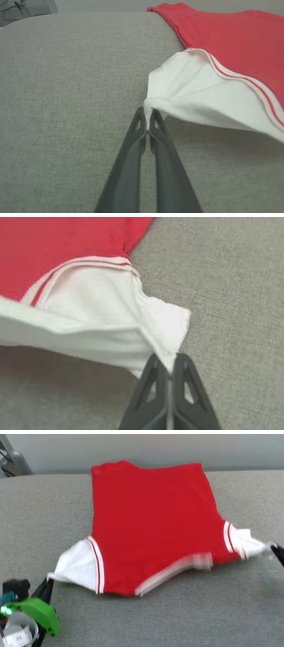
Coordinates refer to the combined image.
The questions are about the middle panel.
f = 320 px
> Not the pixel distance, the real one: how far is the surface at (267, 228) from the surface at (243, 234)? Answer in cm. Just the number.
2.7
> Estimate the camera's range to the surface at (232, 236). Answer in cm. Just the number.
27.1
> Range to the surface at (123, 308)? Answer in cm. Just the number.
15.9
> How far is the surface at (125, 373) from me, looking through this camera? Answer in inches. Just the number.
7.5
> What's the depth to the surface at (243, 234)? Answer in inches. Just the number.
10.8
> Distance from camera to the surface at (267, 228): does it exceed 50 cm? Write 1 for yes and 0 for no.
0
